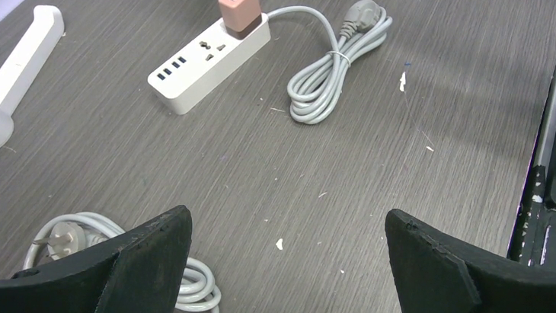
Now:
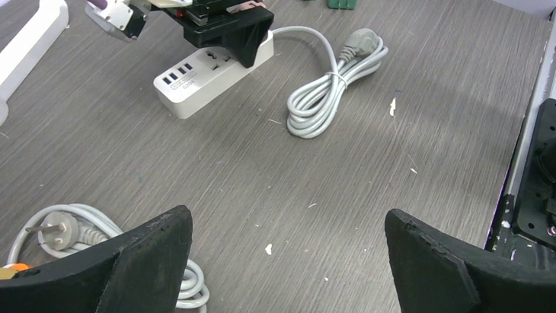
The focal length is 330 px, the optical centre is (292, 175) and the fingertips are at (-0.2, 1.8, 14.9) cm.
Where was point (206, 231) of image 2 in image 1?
[214, 229]
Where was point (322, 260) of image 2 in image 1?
[336, 252]
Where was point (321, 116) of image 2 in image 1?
[325, 98]
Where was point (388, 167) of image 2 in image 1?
[401, 147]
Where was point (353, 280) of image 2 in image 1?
[370, 271]
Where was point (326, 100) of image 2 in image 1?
[328, 81]
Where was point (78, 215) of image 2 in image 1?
[84, 223]
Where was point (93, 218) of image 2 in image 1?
[99, 225]
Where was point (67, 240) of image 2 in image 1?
[75, 250]
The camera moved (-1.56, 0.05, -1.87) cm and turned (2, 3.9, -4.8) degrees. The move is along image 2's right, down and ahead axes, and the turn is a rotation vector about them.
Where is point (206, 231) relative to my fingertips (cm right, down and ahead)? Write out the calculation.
In image 1: (214, 229)
Lens distortion: small
Without the rotation = (214, 229) rotated by (-2, -3.9, 4.8) degrees = (184, 234)
Parallax in x = 184 - 206 = -22 px
Pixels from centre = 184 - 292 = -108 px
Depth = (focal length * move right - pixels from centre * move ahead) / parallax = (330 * (-1.56) - (-108) * (-1.87)) / (-22) = (-514.8 - 201.96) / (-22) = -716.76 / (-22) = 32.6 cm
Right of the camera = (x - centre x) * depth / focal length = (206 - 292) * 32.6 / 330 = -8.5 cm
Down from the camera = (y - centre y) * depth / focal length = (231 - 175) * 32.6 / 330 = 5.5 cm
Offset = (right, down, depth) - fingertips = (-8.5, 5.5, 32.6) - (-0.2, 1.8, 14.9) = (-8.3, 3.7, 17.7) cm
Between the fingers? no
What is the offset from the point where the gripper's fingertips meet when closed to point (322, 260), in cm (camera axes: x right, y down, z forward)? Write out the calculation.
In image 1: (336, 252)
Lens distortion: small
Without the rotation = (336, 252) rotated by (-2, -3.9, 4.8) degrees = (307, 266)
Parallax in x = 307 - 322 = -15 px
Pixels from centre = 307 - 292 = 15 px
Depth = (focal length * move right - pixels from centre * move ahead) / parallax = (330 * (-1.56) - 15 * (-1.87)) / (-15) = (-514.8 - (-28.05)) / (-15) = -486.75 / (-15) = 32.5 cm
Right of the camera = (x - centre x) * depth / focal length = (322 - 292) * 32.5 / 330 = 3.0 cm
Down from the camera = (y - centre y) * depth / focal length = (260 - 175) * 32.5 / 330 = 8.4 cm
Offset = (right, down, depth) - fingertips = (3.0, 8.4, 32.5) - (-0.2, 1.8, 14.9) = (3.2, 6.6, 17.6) cm
Between the fingers? no
